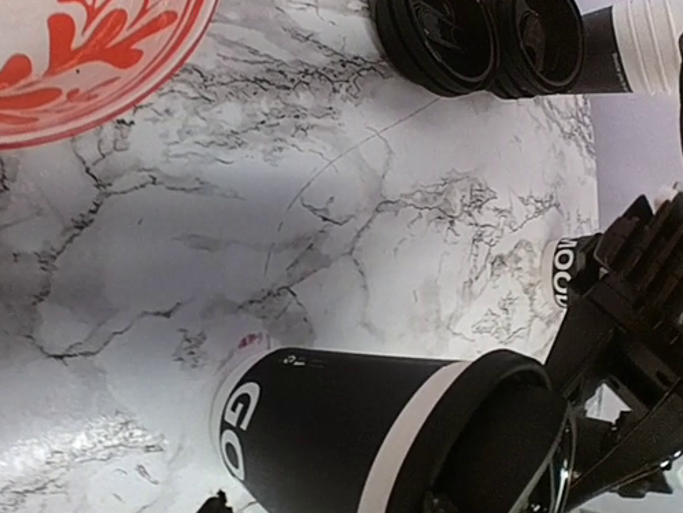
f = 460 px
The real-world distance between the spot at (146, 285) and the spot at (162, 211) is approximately 1.1 inches.
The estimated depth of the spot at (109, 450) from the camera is 5.7 inches.
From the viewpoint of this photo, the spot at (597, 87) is 13.9 inches away.
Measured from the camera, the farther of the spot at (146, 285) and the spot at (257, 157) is the spot at (257, 157).
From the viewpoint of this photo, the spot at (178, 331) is 6.6 inches away.
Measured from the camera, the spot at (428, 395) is 4.4 inches away.
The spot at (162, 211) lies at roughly 6.4 inches from the camera.
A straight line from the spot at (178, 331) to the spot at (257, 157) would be 3.1 inches long.
